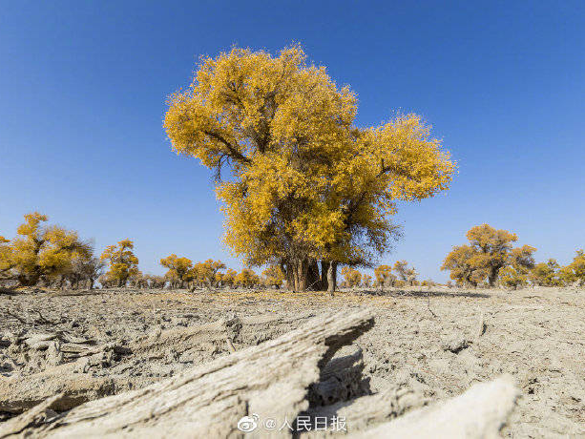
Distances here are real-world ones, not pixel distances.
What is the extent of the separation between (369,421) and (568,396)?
2823mm

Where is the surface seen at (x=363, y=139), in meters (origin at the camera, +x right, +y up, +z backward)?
(3.84, 4.36, -15.65)

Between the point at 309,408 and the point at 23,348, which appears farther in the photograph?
the point at 23,348

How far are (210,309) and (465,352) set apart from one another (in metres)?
6.00

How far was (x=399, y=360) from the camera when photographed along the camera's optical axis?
12.4 feet

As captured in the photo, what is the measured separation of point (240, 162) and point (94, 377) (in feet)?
52.2

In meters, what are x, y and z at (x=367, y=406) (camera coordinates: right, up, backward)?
(0.45, -1.10, -1.70)

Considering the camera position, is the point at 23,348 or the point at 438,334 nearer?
the point at 23,348

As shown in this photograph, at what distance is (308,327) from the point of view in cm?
202

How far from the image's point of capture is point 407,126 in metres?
15.8

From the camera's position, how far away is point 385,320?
607cm

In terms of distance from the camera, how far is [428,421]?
142 cm

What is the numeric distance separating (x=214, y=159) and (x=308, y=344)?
54.5ft

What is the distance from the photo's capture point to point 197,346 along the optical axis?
4004 millimetres

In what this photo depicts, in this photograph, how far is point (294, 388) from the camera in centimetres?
165

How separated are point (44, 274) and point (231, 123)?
20.0m

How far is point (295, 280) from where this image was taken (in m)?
16.7

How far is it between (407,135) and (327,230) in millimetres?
6884

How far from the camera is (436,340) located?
14.9ft

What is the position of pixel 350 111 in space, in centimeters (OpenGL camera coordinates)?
(353, 661, -1745)

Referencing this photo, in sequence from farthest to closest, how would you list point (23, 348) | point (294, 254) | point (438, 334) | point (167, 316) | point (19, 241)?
point (19, 241) → point (294, 254) → point (167, 316) → point (438, 334) → point (23, 348)

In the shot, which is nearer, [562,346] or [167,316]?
[562,346]

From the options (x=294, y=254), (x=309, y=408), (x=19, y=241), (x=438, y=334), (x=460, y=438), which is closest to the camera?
(x=460, y=438)
